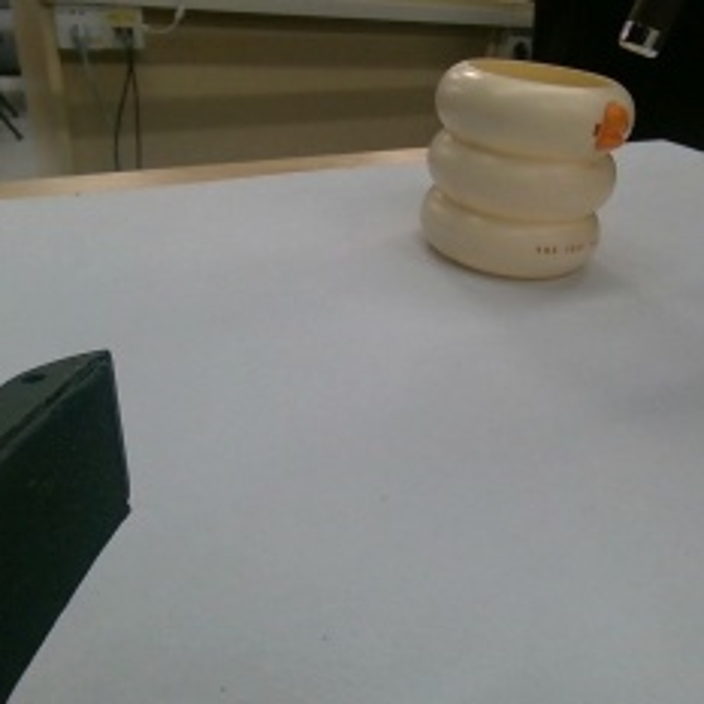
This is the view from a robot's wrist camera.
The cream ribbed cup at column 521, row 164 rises 10 cm from the table.
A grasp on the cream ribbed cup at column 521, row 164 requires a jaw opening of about 10 cm.
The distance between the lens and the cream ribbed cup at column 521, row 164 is 32 cm.
